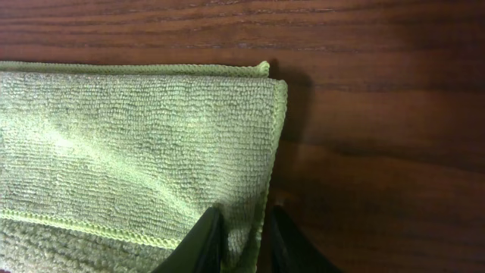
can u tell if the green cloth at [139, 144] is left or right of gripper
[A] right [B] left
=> B
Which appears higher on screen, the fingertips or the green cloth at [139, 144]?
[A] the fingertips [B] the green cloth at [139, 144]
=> B
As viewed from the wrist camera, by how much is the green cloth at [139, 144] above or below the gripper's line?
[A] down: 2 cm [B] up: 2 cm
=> B
